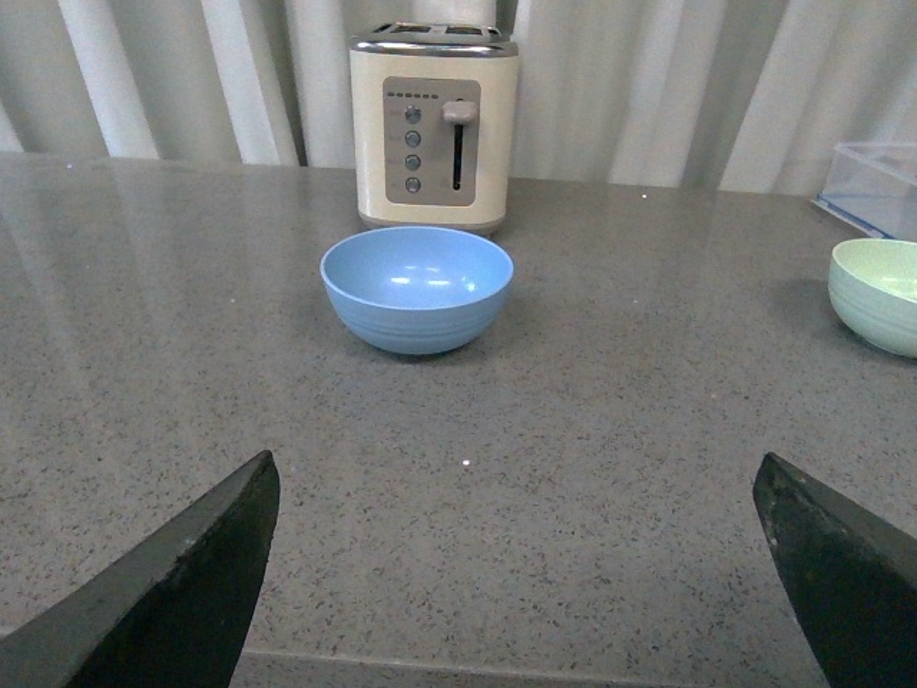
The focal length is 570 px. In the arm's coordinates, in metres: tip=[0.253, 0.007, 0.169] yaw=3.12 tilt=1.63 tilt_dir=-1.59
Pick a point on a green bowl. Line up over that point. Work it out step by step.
Green bowl: at (877, 294)
Where the gripper would land: below the picture
Error right in the picture ~ 0.295 m
Error up in the picture ~ 0.301 m
Picture right, in the arm's axes = (cos(yaw), sin(yaw)) = (cos(3.12), sin(3.12)) = (-1.000, 0.022)
Picture up, in the arm's axes = (-sin(yaw), cos(yaw)) = (-0.022, -1.000)
Move = error right * picture right + error up * picture up = 0.295 * (-1.000, 0.022) + 0.301 * (-0.022, -1.000) = (-0.302, -0.295) m
New position = tip + move = (0.253, 0.007) + (-0.302, -0.295) = (-0.049, -0.288) m
Distance to move = sqrt((-0.302)**2 + (-0.295)**2) = 0.422 m
Lined up to begin with (within 0.02 m)? 0.422 >= 0.02, so no
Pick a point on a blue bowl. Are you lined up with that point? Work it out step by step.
Blue bowl: at (417, 287)
Where the gripper would land: below the picture
Error right in the picture ~ -0.039 m
Error up in the picture ~ 0.355 m
Picture right, in the arm's axes = (cos(yaw), sin(yaw)) = (cos(3.12), sin(3.12)) = (-1.000, 0.022)
Picture up, in the arm's axes = (-sin(yaw), cos(yaw)) = (-0.022, -1.000)
Move = error right * picture right + error up * picture up = -0.039 * (-1.000, 0.022) + 0.355 * (-0.022, -1.000) = (0.031, -0.356) m
New position = tip + move = (0.253, 0.007) + (0.031, -0.356) = (0.284, -0.349) m
Distance to move = sqrt(0.031**2 + (-0.356)**2) = 0.357 m
Lined up (within 0.02 m)? 0.357 >= 0.02, so no
